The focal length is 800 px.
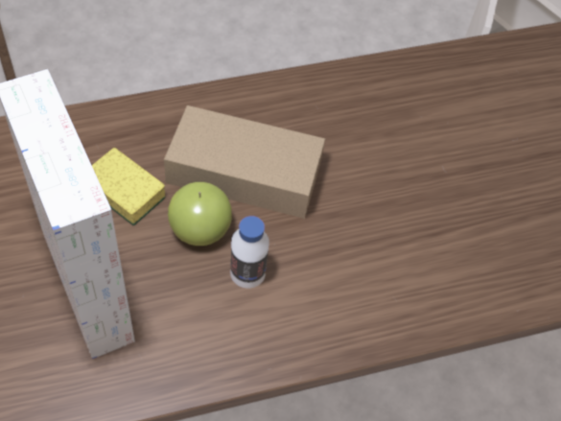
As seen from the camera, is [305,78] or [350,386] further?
[350,386]

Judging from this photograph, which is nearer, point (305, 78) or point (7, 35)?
point (305, 78)

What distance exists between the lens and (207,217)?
1007mm

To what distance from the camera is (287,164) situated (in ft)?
3.539

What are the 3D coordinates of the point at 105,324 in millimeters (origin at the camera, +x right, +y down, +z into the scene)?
(-200, 131, 910)

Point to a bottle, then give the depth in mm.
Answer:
(249,253), 966 mm

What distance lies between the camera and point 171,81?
2.459m

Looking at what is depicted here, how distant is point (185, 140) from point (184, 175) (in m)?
0.047

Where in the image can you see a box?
(245, 160)

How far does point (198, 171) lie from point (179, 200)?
0.231ft

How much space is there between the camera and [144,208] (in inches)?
41.95

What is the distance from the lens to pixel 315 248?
107.5cm

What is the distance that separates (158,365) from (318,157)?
1.148ft

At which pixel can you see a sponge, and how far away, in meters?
(128, 186), 1.069 meters

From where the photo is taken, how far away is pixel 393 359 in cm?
99.6

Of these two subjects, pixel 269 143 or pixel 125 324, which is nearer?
pixel 125 324

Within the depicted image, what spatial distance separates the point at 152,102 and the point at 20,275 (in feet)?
1.103

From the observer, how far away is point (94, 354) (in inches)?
37.66

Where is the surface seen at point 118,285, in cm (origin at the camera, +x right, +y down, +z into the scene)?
(-17.4, 8.0, 85.2)

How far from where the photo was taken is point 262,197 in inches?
42.64
